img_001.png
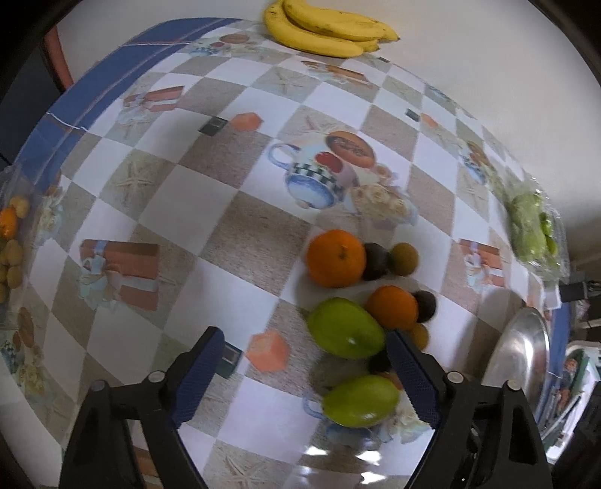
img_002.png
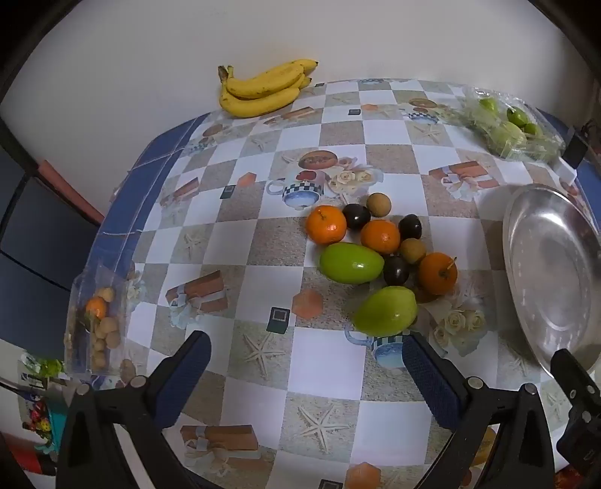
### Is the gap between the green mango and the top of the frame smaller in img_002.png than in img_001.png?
Yes

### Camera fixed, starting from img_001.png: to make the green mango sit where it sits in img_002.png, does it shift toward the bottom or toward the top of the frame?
Toward the top

